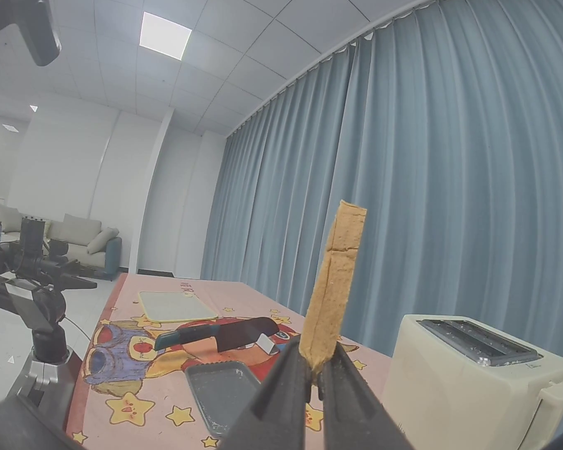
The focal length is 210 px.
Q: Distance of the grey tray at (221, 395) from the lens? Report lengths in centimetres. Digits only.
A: 26
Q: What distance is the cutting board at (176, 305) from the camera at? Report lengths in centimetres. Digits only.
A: 61
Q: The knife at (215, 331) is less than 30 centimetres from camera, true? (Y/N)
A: N
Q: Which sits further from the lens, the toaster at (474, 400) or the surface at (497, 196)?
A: surface at (497, 196)
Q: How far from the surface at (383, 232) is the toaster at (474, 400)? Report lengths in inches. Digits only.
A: 39
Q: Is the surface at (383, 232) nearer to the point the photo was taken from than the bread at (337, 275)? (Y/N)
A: N
